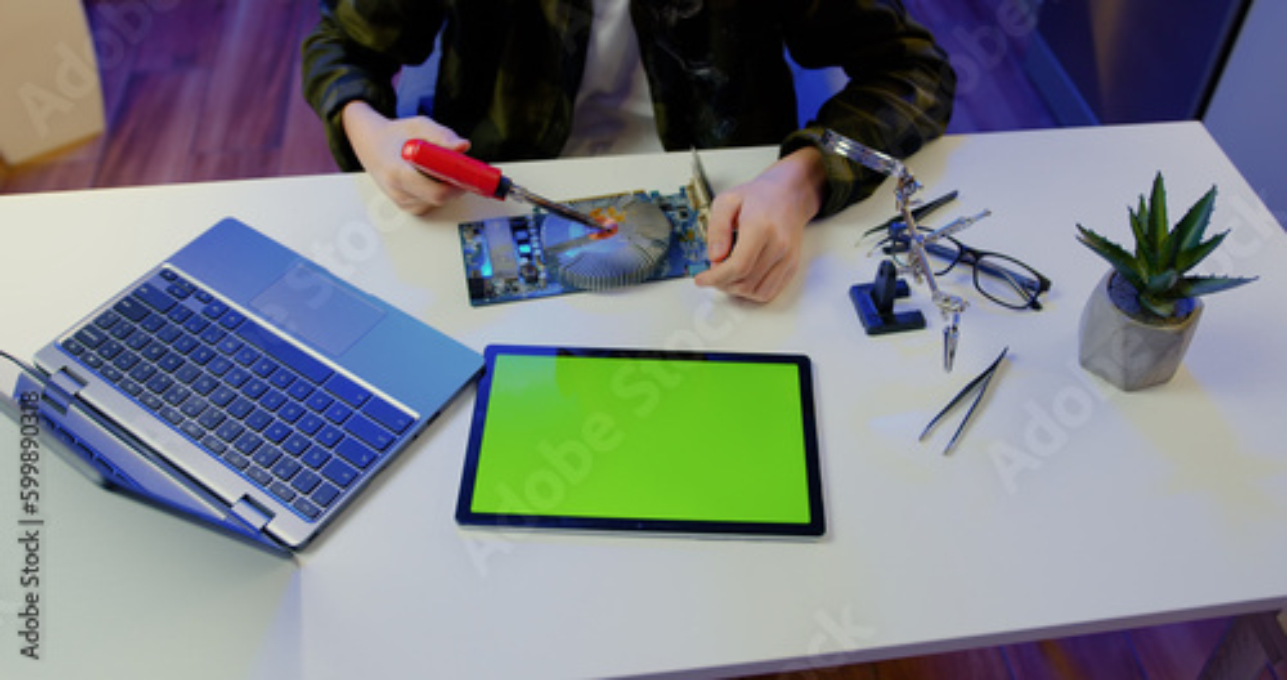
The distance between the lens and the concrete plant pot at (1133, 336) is 104.6 cm.
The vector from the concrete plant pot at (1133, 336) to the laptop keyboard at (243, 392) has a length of 62.7 cm.
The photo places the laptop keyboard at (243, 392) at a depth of 106.3 cm.
